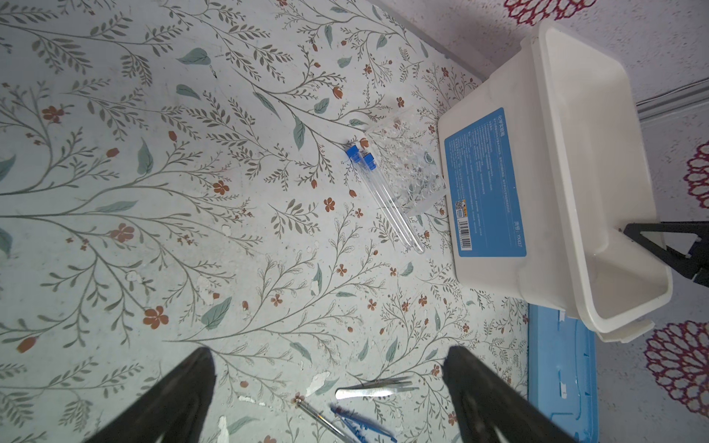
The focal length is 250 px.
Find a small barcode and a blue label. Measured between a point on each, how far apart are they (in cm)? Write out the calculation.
Small barcode: pixel (463, 229), depth: about 38.4 cm
Blue label: pixel (478, 155), depth: about 35.3 cm
Offset across the image: about 10.0 cm
Depth offset = 38.4 - 35.3 = 3.1 cm
Total distance = sqrt(offset across the image^2 + depth offset^2) = sqrt(10.0^2 + 3.1^2) = 10.5 cm
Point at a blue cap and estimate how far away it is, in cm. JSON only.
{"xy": [353, 153], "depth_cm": 33.3}
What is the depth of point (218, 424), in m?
0.234
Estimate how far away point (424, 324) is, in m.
0.366
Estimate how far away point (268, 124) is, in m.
0.294
